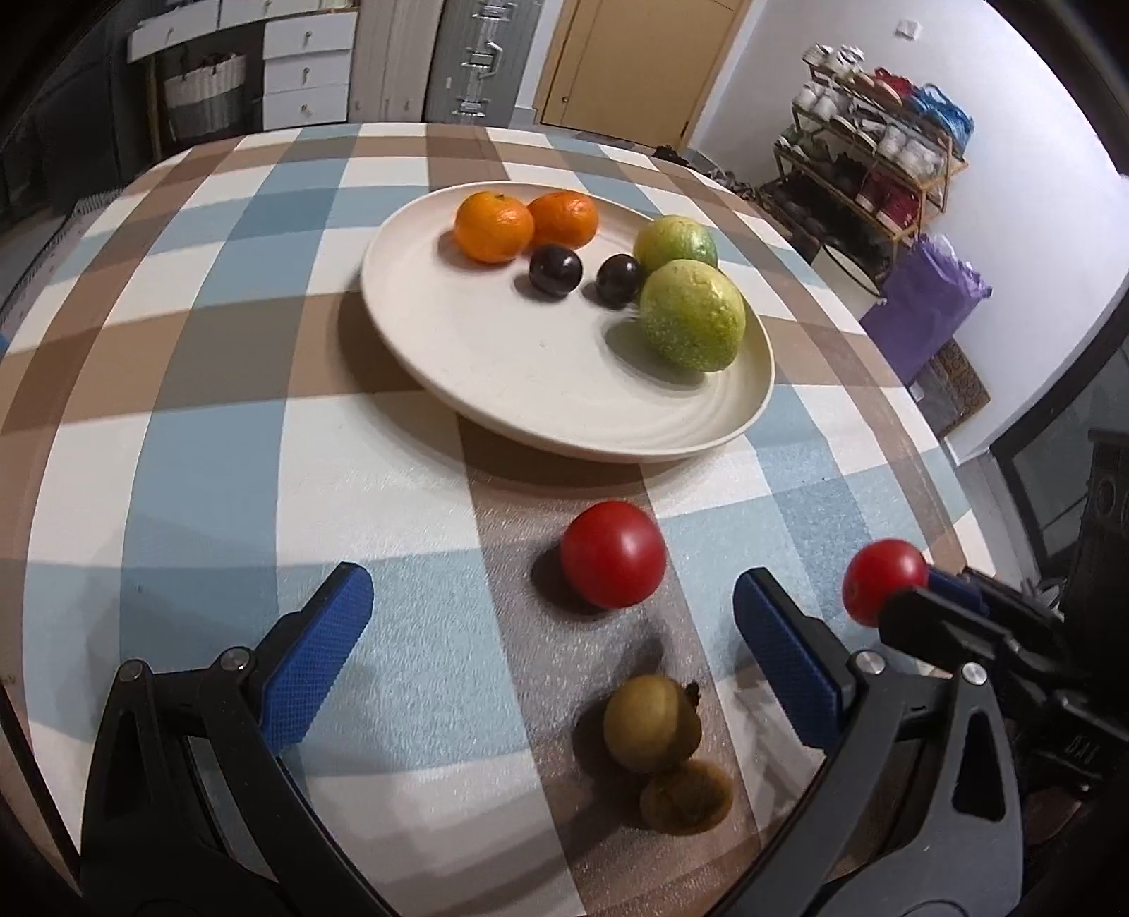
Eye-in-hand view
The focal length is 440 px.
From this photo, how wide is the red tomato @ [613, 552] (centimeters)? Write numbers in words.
three centimetres

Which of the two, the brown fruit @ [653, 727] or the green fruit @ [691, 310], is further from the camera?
the green fruit

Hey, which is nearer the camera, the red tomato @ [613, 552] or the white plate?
the red tomato

